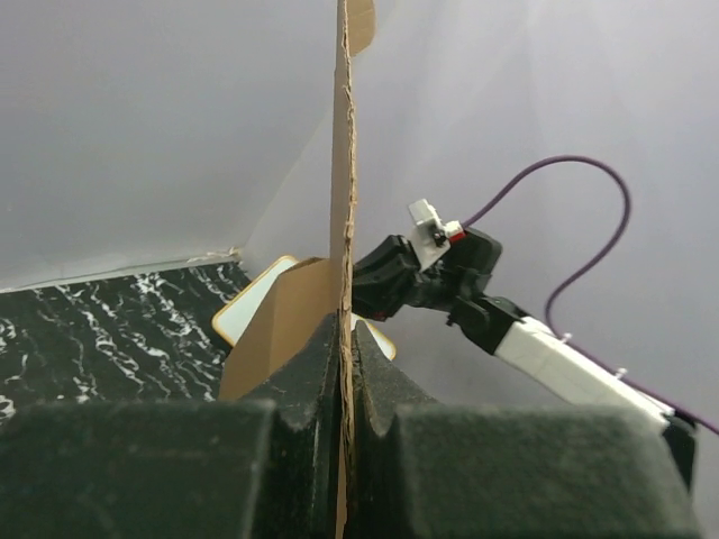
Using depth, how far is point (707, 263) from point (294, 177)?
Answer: Straight line: 0.768 meters.
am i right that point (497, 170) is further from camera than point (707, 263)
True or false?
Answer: True.
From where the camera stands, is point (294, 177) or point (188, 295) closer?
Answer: Closer: point (188, 295)
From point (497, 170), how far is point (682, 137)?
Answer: That's roughly 0.260 meters.
